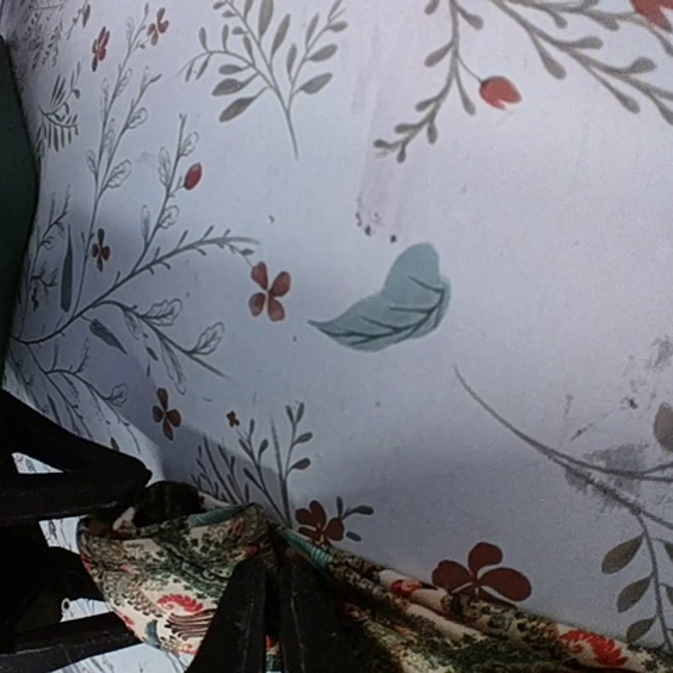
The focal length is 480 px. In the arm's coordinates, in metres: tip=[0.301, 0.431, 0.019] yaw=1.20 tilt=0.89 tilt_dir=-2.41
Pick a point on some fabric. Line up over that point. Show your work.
Fabric: at (160, 571)
Where the gripper would land: (273, 578)
Gap right in the picture ≈ -0.018 m
Gap up in the picture ≈ 0.000 m
Picture right, in the arm's axes = (cos(yaw), sin(yaw)) = (cos(1.20), sin(1.20)) = (0.362, 0.932)
Picture up, in the arm's axes = (-sin(yaw), cos(yaw)) = (-0.932, 0.362)
Move = gap right * picture right + gap up * picture up = -0.018 * (0.362, 0.932) + 0.000 * (-0.932, 0.362) = (-0.007, -0.017) m
New position = tip + move = (0.301, 0.431) + (-0.007, -0.017) = (0.294, 0.414) m
Length of the move = sqrt((-0.007)^2 + (-0.017)^2) = 0.018 m
Already lined up (within 0.02 m)? 0.018 < 0.02, so yes
